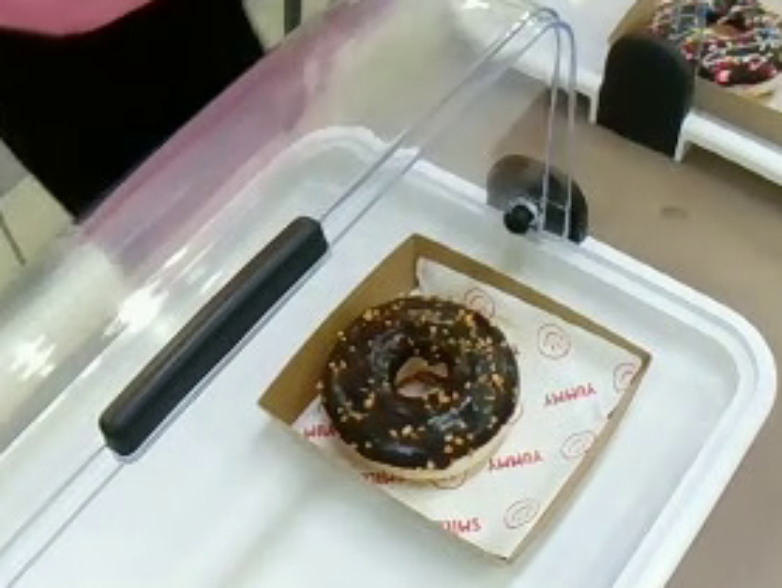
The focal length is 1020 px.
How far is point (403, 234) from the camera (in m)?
0.542
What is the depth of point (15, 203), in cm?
191.9
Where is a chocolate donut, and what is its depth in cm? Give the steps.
Location: (420, 372)
Opposite edges: (335, 345), (504, 429)
Span in pixels = √((504 - 335)² + (429 - 345)²) = 189 px
Actual span ≈ 9.0 cm
Distance from the camera = focal length × actual span / span in pixels = 1020 × 9.0 / 189 = 48.6 cm
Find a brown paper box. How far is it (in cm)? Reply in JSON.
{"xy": [288, 398], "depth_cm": 48.3}
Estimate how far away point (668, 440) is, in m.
0.472
